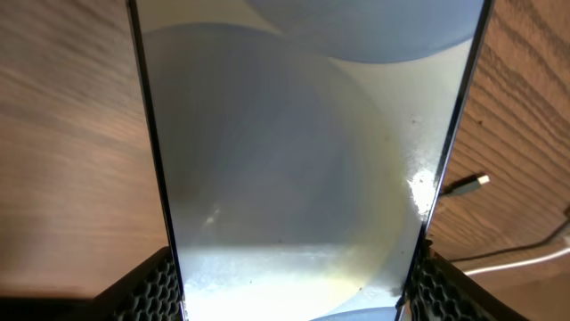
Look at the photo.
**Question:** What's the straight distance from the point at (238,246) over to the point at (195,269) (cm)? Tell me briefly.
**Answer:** As the crow flies, the point at (238,246) to the point at (195,269) is 1.6 centimetres.

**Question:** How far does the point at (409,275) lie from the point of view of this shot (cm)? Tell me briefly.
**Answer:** The point at (409,275) has a depth from the camera of 8.9 centimetres.

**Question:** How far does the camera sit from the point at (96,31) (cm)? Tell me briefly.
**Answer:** In camera coordinates, the point at (96,31) has a depth of 10.1 centimetres.

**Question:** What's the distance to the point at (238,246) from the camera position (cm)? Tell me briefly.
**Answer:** The z-distance from the camera to the point at (238,246) is 8.2 centimetres.

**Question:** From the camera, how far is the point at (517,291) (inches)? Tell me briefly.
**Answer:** Seen from the camera, the point at (517,291) lies at a depth of 29.8 inches.

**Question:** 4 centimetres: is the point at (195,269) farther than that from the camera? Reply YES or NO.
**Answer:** YES

